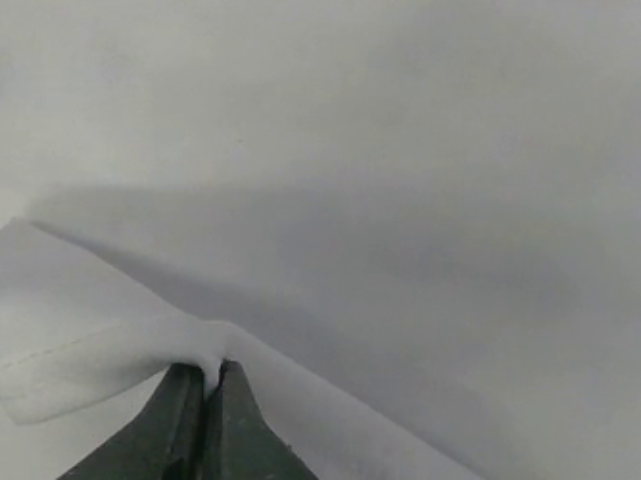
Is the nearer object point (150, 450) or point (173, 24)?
point (150, 450)

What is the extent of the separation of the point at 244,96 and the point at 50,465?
112mm

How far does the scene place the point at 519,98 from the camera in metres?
0.220

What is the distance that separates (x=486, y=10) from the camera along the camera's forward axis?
0.218 m

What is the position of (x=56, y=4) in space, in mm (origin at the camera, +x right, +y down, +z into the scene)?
(-69, -62, 194)

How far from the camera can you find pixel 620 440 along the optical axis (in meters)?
0.229

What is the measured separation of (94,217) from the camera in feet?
0.644

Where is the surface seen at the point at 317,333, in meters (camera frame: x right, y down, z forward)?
(-0.001, 0.026, 0.208)

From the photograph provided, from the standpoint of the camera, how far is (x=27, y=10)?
0.193 meters

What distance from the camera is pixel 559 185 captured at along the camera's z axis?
223 mm

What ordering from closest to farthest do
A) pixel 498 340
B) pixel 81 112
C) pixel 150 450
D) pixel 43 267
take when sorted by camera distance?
pixel 150 450
pixel 43 267
pixel 81 112
pixel 498 340

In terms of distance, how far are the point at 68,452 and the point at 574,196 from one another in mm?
159

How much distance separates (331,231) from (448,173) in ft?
0.121

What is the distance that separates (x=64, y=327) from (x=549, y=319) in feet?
0.460

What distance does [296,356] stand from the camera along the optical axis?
0.674 ft

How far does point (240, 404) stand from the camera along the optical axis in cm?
11.3

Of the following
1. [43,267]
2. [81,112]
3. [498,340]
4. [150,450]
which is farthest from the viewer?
[498,340]

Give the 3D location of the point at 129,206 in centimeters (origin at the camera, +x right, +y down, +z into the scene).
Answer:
(-5.1, -0.9, 19.9)

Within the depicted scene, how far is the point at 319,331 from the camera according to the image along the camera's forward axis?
20.8 cm

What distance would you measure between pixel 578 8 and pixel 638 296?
84mm

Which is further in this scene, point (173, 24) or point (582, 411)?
point (582, 411)

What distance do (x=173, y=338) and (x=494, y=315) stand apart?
110mm
